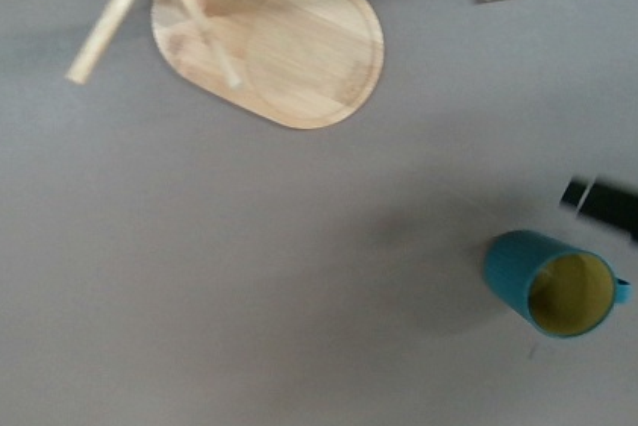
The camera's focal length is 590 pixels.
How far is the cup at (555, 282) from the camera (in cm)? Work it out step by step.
Actual size: about 12.2 cm
Endpoints: (497, 236), (604, 321)
Size in pixels = sqrt((604 - 497)^2 + (321 - 236)^2) = 137 px
Depth = focal length * actual size / size in pixels = 590 * 12.2 / 137 = 52.5 cm
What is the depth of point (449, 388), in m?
0.64
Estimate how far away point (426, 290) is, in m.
0.61
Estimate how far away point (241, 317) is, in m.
0.62
